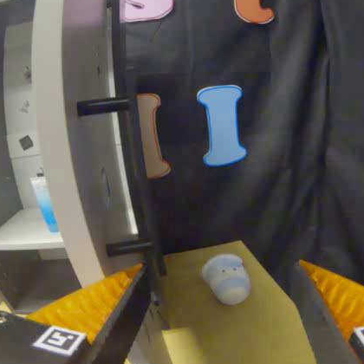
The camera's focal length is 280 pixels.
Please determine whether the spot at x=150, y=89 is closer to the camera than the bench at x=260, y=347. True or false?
false

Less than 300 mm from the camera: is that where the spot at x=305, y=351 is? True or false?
false

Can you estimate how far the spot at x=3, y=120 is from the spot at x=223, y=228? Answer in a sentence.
The actual distance between the spot at x=223, y=228 and the spot at x=3, y=120 is close to 873 mm.

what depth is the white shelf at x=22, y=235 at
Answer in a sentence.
The white shelf at x=22, y=235 lies at roughly 542 mm from the camera.

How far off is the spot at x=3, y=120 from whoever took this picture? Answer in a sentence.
The distance from the camera to the spot at x=3, y=120 is 672 mm.

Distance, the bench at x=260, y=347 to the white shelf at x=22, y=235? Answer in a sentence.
Measured in 3D, the distance from the bench at x=260, y=347 to the white shelf at x=22, y=235 is 599 mm.

